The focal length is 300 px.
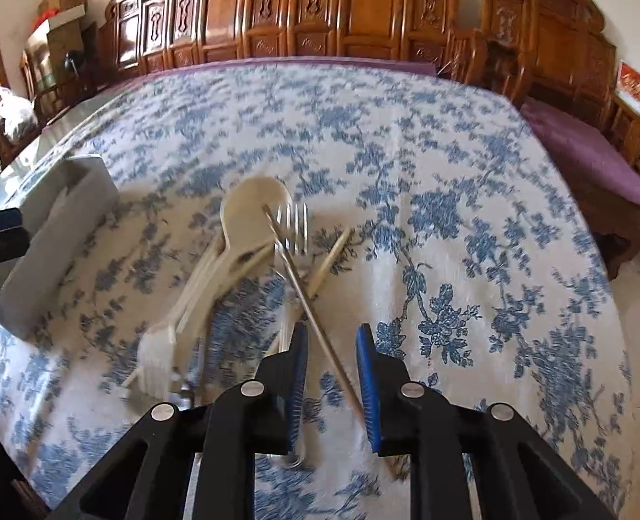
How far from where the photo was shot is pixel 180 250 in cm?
22.3

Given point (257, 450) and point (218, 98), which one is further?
point (218, 98)

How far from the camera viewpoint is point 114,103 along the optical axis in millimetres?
552

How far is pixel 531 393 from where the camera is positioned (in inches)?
5.47

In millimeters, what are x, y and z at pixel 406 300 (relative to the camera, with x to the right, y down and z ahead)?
(57, 27, 189)

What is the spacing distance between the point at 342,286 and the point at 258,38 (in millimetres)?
1357

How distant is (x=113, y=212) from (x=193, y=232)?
4.92 inches

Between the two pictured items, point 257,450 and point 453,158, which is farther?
point 453,158

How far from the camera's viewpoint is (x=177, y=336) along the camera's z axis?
153 mm

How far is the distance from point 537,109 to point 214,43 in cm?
142.2

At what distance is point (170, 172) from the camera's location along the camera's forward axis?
298mm

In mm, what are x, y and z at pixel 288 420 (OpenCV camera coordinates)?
(-9, 42, 70)

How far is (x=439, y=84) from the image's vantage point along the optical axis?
49.2 cm

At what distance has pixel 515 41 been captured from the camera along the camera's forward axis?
0.748 metres

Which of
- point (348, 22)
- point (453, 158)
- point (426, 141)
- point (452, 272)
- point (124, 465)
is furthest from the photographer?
point (348, 22)

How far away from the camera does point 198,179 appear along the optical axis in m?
0.285

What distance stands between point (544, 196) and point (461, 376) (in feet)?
0.829

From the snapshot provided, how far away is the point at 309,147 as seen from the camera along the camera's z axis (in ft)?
1.028

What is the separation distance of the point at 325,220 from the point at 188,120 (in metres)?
0.319

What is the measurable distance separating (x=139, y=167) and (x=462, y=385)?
15.99 inches

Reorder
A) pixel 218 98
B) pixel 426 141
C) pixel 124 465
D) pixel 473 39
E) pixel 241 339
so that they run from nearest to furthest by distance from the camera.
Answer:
pixel 124 465 → pixel 241 339 → pixel 426 141 → pixel 218 98 → pixel 473 39

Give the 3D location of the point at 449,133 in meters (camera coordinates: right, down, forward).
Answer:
(0.172, -0.169, 0.342)
